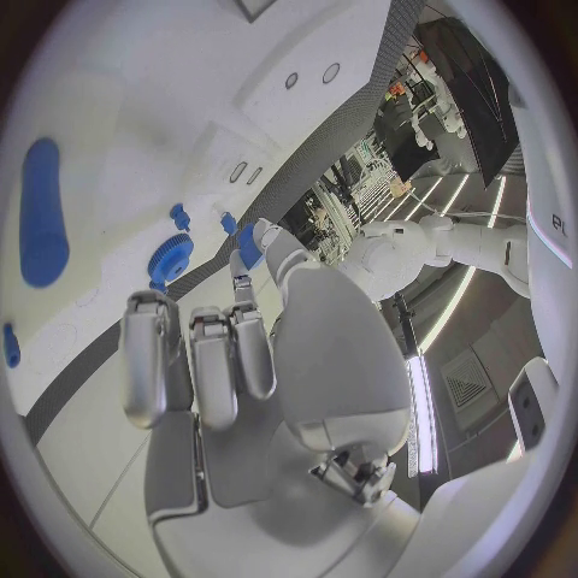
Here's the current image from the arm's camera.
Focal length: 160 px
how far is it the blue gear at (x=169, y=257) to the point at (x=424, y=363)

78.5 cm or so.

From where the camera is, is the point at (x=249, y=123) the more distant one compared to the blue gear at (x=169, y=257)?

no

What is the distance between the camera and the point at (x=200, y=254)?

It's 27.6 cm away.

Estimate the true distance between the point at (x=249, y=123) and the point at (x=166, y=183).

Roughly 7.7 cm.

